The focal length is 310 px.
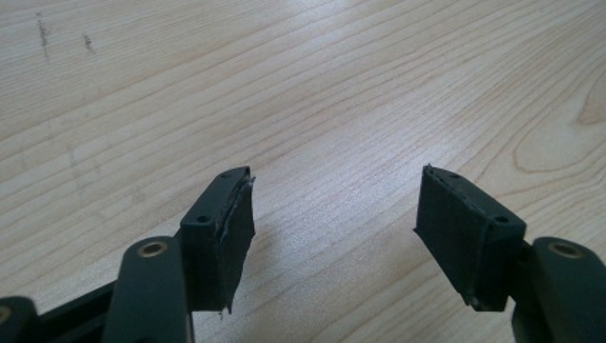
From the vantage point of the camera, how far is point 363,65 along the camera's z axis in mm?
157

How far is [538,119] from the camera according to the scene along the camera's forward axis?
143mm

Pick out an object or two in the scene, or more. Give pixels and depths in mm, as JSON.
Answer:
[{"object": "bare wooden table", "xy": [322, 92], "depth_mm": 150}]

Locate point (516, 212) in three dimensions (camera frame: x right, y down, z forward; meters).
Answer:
(0.087, 0.017, 0.123)

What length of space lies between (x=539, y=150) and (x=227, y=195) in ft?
0.452

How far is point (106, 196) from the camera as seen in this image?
12.6 centimetres

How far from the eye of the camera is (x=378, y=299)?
109mm

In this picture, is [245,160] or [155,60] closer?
[245,160]

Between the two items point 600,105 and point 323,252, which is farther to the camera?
point 600,105

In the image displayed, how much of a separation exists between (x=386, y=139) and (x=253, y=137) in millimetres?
59

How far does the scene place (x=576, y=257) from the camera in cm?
5.6

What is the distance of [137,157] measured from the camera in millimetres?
133

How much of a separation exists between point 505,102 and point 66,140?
0.670ft

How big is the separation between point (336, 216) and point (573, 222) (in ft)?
0.310

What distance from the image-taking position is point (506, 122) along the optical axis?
0.143m

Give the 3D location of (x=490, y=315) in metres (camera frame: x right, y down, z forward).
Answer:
(0.066, 0.050, 0.107)

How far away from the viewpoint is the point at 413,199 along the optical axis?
126 millimetres

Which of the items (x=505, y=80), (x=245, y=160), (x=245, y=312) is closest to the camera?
(x=245, y=312)
